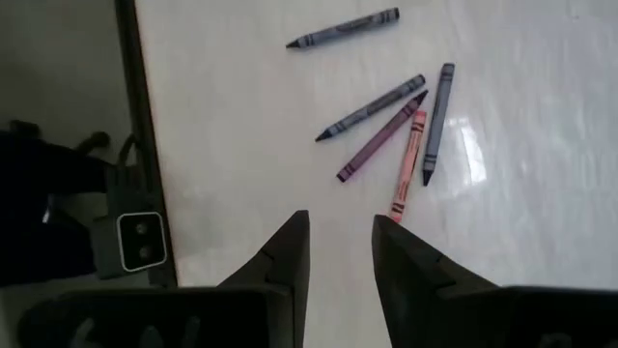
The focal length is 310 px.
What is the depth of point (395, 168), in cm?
23.1
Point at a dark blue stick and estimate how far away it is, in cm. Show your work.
Position in the image: (435, 124)
Edges: (424, 185), (449, 63)
Size in pixels = sqrt((449 - 424)**2 + (185 - 63)**2) = 125 px
Actual size ~ 9.1 cm
Distance = focal length * actual size / size in pixels = 310 * 9.1 / 125 = 22.6 cm
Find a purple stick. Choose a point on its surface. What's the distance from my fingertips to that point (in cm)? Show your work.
Where the fingertips would meet: at (342, 228), depth ~ 10.9 cm
Purple stick: at (381, 137), depth ~ 23.2 cm
Ahead = object depth - fingertip depth = 23.2 - 10.9 = 12.3 cm
Right of the fingertips ~ 4.1 cm
Down from the fingertips ~ -4.6 cm
Straight-line distance = sqrt(ahead**2 + right**2 + down**2) = sqrt(12.3**2 + 4.1**2 + (-4.6)**2) = 13.8 cm
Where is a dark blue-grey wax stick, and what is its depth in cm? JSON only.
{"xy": [345, 30], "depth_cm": 24.6}
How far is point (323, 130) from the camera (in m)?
0.245
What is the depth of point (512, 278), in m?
0.208
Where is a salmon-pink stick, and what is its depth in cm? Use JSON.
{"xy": [407, 167], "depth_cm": 22.7}
